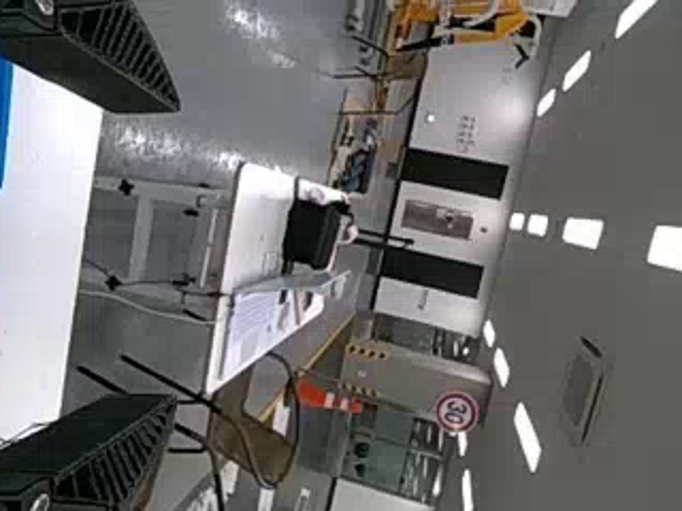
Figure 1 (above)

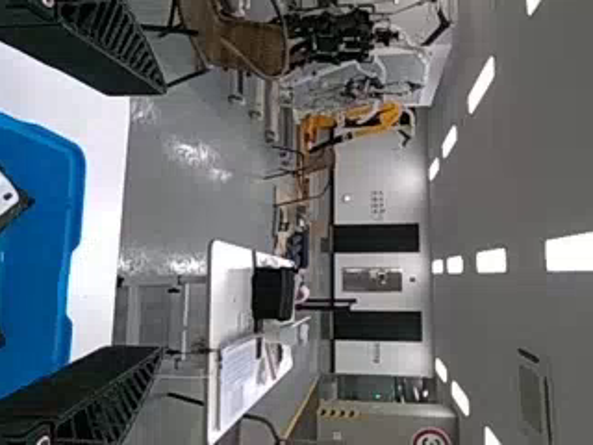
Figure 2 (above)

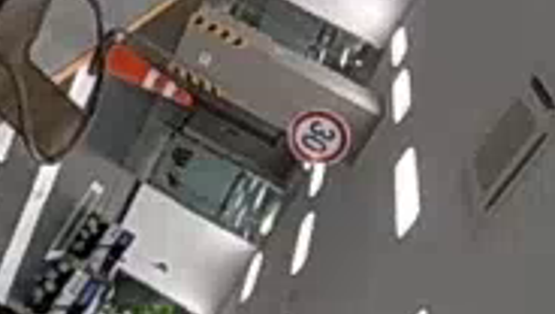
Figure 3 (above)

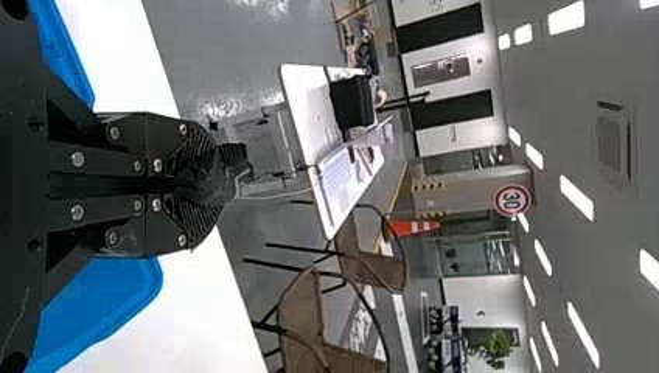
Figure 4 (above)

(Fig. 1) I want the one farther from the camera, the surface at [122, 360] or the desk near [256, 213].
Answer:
surface at [122, 360]
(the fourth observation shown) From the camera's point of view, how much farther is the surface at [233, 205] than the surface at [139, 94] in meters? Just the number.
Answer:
1.39
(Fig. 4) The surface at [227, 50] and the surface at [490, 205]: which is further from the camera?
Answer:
surface at [490, 205]
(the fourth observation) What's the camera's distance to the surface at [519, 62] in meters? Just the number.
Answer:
6.85
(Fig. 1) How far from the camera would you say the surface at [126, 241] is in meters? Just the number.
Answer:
1.85
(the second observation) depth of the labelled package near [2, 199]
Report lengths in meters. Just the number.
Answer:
0.41
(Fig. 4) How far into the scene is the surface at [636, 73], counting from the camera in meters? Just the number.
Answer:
2.91
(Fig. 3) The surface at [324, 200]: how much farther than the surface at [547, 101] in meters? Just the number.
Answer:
4.49
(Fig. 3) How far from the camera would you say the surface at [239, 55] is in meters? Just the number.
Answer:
8.08
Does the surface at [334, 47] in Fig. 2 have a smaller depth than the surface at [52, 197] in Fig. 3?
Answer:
Yep
